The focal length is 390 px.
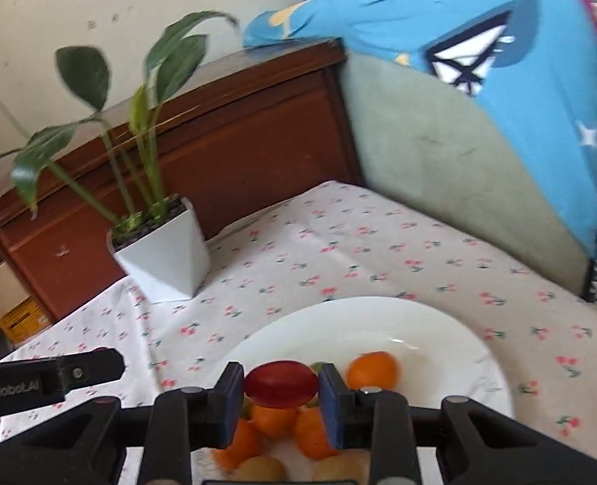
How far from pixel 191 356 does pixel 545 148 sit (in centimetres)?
33.0

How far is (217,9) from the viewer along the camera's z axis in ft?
2.346

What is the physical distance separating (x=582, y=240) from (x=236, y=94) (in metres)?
0.367

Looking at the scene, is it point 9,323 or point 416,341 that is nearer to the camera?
point 416,341

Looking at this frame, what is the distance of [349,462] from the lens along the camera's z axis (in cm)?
17.8

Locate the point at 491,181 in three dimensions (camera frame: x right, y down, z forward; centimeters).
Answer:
(17.4, -5.8, 32.8)

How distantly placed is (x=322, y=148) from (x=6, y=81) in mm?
652

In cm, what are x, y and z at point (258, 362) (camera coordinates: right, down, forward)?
(-2.8, 8.6, 27.5)

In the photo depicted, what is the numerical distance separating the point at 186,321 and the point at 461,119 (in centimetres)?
31.3

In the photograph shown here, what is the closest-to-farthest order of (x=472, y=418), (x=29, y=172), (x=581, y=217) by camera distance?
(x=472, y=418) < (x=29, y=172) < (x=581, y=217)

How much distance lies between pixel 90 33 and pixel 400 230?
69.8cm

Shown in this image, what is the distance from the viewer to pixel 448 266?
1.014 ft

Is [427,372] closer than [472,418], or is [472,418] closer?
[472,418]

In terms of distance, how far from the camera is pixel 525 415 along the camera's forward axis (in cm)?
18.7

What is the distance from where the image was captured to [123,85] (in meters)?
0.706

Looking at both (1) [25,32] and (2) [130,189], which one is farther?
(1) [25,32]

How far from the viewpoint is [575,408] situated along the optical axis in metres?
0.176

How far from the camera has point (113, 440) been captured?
72 mm

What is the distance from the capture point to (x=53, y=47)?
2.015 feet

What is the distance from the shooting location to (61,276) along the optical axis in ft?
1.350

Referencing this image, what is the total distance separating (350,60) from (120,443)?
46.2cm

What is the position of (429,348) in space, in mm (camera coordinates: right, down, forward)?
(85, 67, 240)

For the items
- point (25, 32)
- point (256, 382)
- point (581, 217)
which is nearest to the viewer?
point (256, 382)
